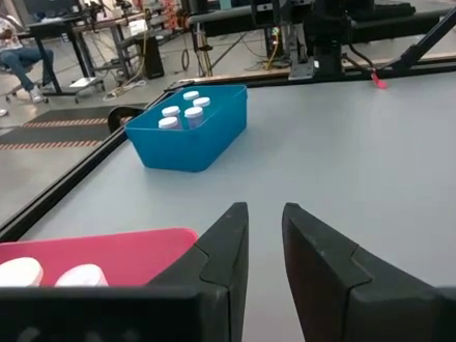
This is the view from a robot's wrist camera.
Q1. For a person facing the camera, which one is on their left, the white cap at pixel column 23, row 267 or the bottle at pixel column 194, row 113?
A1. the bottle

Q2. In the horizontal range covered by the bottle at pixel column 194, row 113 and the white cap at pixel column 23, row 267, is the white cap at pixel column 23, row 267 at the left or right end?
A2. left

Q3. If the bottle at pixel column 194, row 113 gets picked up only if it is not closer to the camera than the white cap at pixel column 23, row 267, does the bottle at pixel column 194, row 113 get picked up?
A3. yes

